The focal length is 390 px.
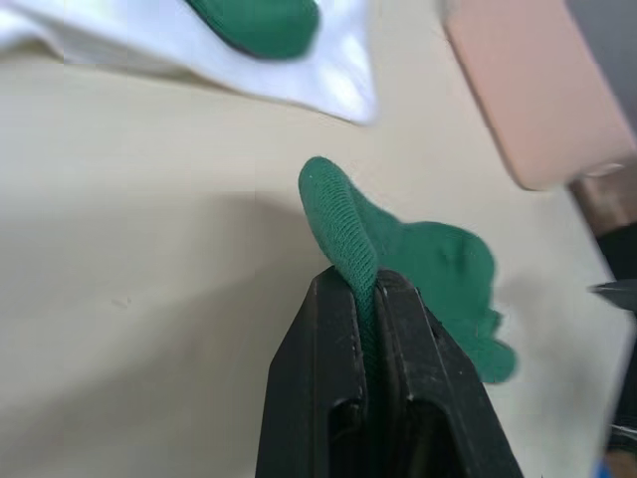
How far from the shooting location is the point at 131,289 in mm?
102

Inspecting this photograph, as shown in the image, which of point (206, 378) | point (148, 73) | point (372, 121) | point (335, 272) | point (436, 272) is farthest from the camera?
point (372, 121)

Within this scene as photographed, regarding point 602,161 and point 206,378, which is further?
point 602,161

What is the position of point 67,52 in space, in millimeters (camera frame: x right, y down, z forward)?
(-69, -51, 108)

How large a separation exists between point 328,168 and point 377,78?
7.20 inches

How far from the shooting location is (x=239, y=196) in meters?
0.14

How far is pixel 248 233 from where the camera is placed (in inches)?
5.26

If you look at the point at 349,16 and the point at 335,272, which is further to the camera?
the point at 349,16

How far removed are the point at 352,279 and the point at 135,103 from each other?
95mm

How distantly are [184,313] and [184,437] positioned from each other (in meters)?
0.03

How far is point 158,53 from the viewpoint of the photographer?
0.418 ft

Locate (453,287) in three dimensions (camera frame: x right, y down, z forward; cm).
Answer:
(5.9, 2.1, 17.0)

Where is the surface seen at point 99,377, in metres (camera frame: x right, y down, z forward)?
(-0.050, 0.032, 0.090)

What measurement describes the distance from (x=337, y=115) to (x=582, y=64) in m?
0.27

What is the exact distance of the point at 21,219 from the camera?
0.301ft

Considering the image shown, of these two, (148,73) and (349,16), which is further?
(349,16)

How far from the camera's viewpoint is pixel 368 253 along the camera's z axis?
81 millimetres

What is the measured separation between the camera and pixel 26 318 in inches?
3.35

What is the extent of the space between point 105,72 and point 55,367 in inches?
3.40

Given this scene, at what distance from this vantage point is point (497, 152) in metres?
0.37

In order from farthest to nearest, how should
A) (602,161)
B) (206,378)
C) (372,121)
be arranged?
1. (602,161)
2. (372,121)
3. (206,378)

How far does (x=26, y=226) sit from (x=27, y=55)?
0.160 feet

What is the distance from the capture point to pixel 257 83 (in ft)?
0.54
